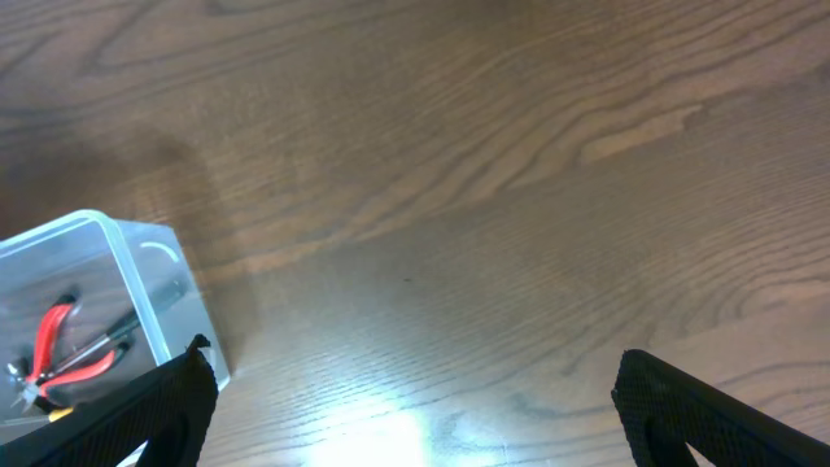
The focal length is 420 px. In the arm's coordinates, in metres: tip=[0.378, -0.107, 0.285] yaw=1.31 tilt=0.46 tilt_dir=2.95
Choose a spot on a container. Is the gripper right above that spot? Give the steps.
Container: at (96, 254)
Going straight down, the gripper lands at: (423, 280)
Offset right in the image ≈ -0.314 m
Offset up in the image ≈ 0.023 m
Image right, in the arm's axes = (cos(yaw), sin(yaw)) = (cos(1.31), sin(1.31)) = (0.258, 0.966)
Image up, in the arm's axes = (-sin(yaw), cos(yaw)) = (-0.966, 0.258)
Move = offset right × image right + offset up × image up = -0.314 × (0.258, 0.966) + 0.023 × (-0.966, 0.258) = (-0.103, -0.297) m
New position = tip + move = (0.378, -0.107) + (-0.103, -0.297) = (0.275, -0.404) m
Distance to move = √((-0.103)² + (-0.297)²) = 0.314 m
Lined up (within 0.02 m)? 0.314 ≥ 0.02, so no
